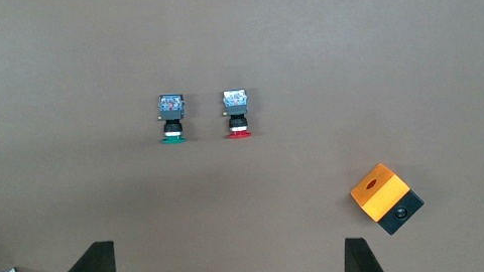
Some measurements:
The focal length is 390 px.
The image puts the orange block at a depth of 57.6 cm.
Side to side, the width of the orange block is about 7.0 cm.
